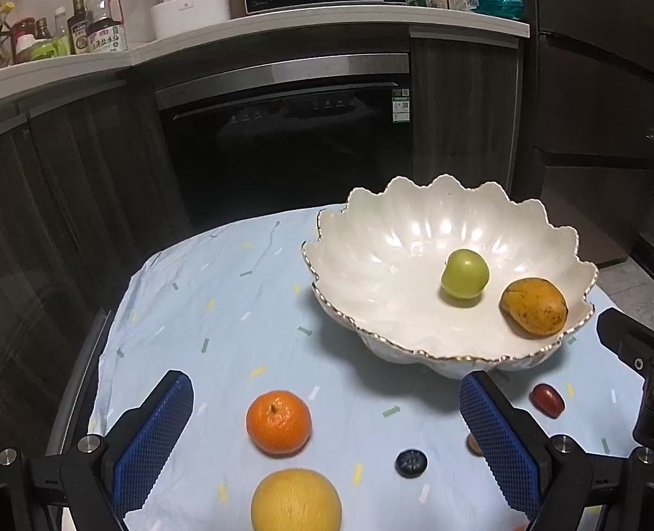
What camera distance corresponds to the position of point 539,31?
569mm

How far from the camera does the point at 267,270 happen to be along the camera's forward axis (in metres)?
0.40

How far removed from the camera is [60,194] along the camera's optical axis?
1.183 ft

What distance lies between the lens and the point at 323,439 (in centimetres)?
22.6

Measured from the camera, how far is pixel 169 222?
0.80 meters

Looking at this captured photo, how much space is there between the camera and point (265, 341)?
0.31 metres

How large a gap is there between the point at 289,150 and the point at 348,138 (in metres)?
0.14

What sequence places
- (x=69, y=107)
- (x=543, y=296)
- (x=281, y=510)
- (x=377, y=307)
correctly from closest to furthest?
1. (x=281, y=510)
2. (x=543, y=296)
3. (x=377, y=307)
4. (x=69, y=107)

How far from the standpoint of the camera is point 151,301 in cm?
36.1

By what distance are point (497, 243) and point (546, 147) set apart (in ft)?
1.98

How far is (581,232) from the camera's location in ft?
2.92

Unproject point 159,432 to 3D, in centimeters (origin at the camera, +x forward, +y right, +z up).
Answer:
(7.8, -4.7, -4.7)

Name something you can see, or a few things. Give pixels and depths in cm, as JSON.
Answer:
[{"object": "bowl", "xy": [384, 257], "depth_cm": 38.2}, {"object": "larger yellow citrus", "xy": [297, 515], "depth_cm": 14.0}]

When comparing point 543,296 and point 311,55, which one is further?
point 311,55

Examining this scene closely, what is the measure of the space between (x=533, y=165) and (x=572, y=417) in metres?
0.80

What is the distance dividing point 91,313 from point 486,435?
521mm

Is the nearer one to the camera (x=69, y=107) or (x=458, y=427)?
(x=458, y=427)

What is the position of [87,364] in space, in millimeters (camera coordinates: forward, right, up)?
(367, -333, -134)
